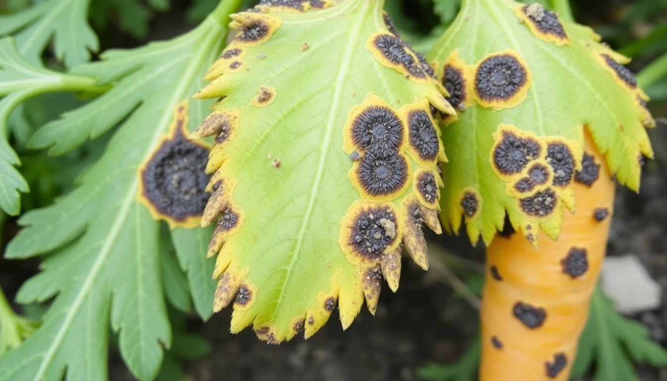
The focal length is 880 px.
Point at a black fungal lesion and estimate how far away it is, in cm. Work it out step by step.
Pixel: (176, 176)
Opposite edges: (173, 222), (181, 105)
Apparent size = √((181 - 173)² + (222 - 105)²) = 117 px
Actual size ≈ 2.8 cm
Distance from the camera = focal length × actual size / apparent size = 880 × 2.8 / 117 = 21.1 cm
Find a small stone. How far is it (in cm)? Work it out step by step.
Pixel: (630, 285)
Opposite edges: (605, 259), (652, 309)
Apparent size = √((652 - 605)² + (309 - 259)²) = 69 px
Actual size ≈ 2.3 cm
Distance from the camera = focal length × actual size / apparent size = 880 × 2.3 / 69 = 29.3 cm
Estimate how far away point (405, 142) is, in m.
0.175
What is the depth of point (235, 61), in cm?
18.0
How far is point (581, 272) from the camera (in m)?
0.197
